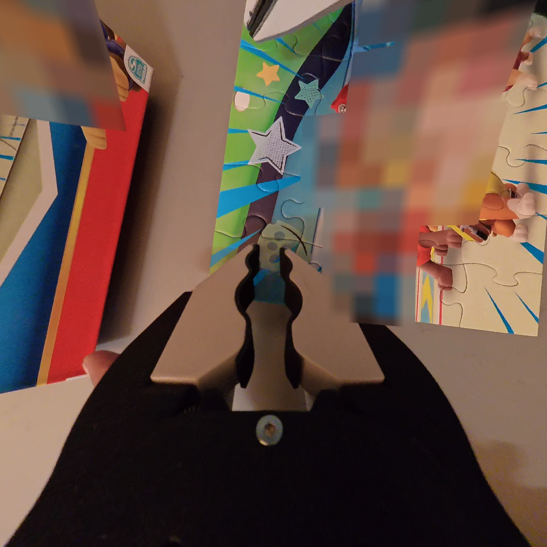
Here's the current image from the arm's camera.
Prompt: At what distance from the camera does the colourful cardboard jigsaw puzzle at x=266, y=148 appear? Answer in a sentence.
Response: The camera is separated from the colourful cardboard jigsaw puzzle at x=266, y=148 by 15.9 cm.

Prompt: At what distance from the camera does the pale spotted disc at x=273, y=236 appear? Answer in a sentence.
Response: The camera is separated from the pale spotted disc at x=273, y=236 by 15.7 cm.

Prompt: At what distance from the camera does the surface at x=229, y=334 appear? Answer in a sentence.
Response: The camera is separated from the surface at x=229, y=334 by 7.8 cm.

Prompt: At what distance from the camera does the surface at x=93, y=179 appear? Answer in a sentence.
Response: The camera is separated from the surface at x=93, y=179 by 11.7 cm.

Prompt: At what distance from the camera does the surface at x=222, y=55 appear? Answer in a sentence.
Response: The camera is separated from the surface at x=222, y=55 by 16.0 cm.

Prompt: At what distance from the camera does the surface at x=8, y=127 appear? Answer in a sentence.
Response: The camera is separated from the surface at x=8, y=127 by 9.2 cm.

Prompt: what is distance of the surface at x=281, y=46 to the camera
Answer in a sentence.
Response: From where the picture was taken, the surface at x=281, y=46 is about 16.1 cm away.

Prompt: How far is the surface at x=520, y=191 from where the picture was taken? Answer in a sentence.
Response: The range from the camera to the surface at x=520, y=191 is 16.5 cm.

